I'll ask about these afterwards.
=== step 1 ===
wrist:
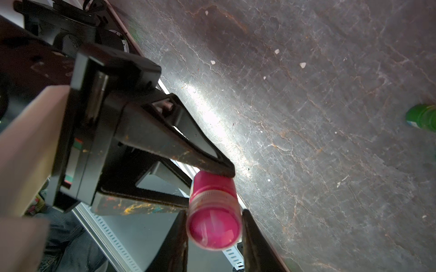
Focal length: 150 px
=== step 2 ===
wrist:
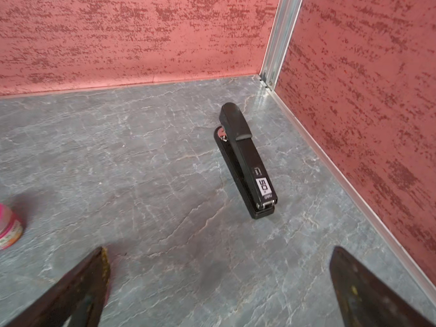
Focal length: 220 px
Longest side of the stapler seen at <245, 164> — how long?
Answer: Approx. 148 mm.
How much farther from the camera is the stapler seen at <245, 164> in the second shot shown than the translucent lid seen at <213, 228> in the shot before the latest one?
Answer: 181 mm.
